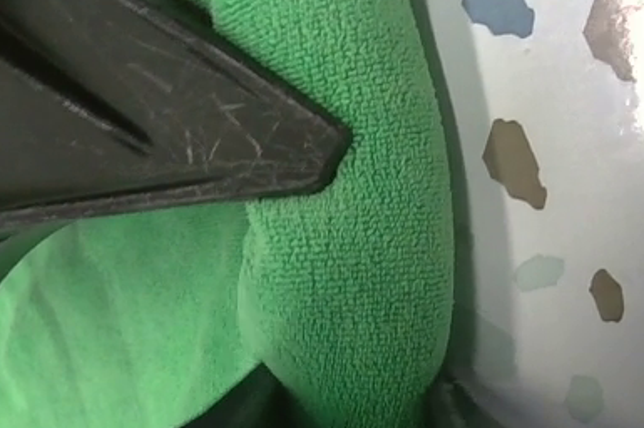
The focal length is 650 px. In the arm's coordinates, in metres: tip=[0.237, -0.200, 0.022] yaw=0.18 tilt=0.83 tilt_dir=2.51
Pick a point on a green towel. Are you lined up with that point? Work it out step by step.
Green towel: pixel (132, 318)
Where the gripper would land if lowered straight down: (386, 356)
Gap right in the image ≈ -0.095 m
Gap up in the image ≈ -0.010 m (measured parallel to the ground, though from here the point appears above the landing spot)
Image right, in the arm's axes = (cos(yaw), sin(yaw)) = (cos(0.18), sin(0.18)) = (0.984, 0.179)
Image up, in the arm's axes = (-sin(yaw), cos(yaw)) = (-0.179, 0.984)
Move = gap right × image right + gap up × image up = -0.095 × (0.984, 0.179) + (-0.010) × (-0.179, 0.984) = (-0.092, -0.027) m
Target = tip + move = (0.237, -0.200) + (-0.092, -0.027) = (0.145, -0.227) m
Distance to move = √((-0.092)² + (-0.027)²) = 0.096 m
Lined up (within 0.02 m)? 0.096 ≥ 0.02, so no
